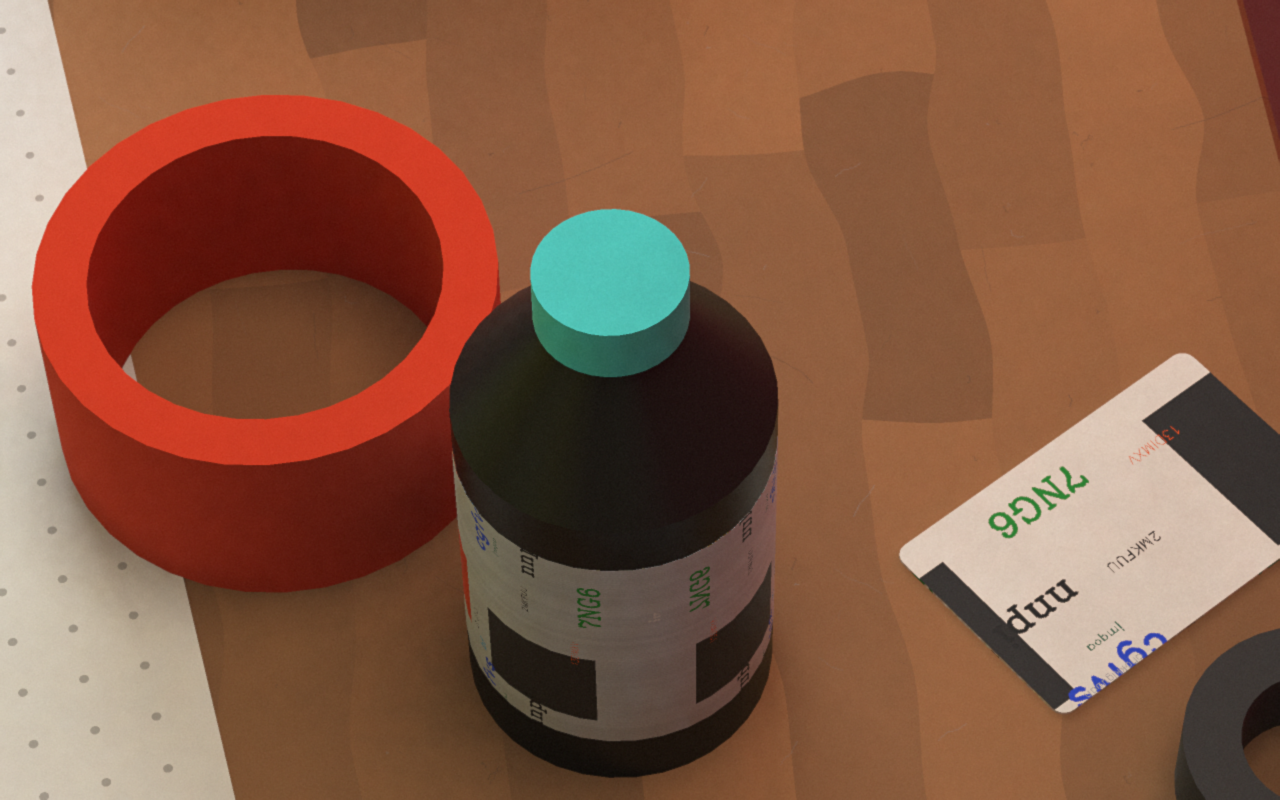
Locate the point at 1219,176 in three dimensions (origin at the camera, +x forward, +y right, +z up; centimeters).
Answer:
(97.5, 13.3, 5.1)

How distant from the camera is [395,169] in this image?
0.92m

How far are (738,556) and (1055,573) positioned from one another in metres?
0.10

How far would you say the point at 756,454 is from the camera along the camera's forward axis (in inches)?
32.22

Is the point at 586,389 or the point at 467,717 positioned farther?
the point at 467,717

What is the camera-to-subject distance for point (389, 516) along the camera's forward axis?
2.955 ft

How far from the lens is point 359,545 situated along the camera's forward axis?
0.90m

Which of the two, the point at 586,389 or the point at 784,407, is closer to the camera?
the point at 586,389

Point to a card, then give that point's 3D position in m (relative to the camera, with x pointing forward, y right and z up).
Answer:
(1112, 534), at (0.917, 0.102, -0.029)

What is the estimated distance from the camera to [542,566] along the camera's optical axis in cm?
82.4

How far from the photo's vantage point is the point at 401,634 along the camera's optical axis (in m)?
0.91

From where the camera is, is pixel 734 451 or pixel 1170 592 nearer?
pixel 734 451

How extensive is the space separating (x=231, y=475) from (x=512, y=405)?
8.9cm

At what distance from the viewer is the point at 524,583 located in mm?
833

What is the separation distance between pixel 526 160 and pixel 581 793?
6.69 inches

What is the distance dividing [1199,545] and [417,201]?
184 mm

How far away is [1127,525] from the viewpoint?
0.92 meters

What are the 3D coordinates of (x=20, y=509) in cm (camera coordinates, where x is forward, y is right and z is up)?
(92.5, -13.5, -2.4)
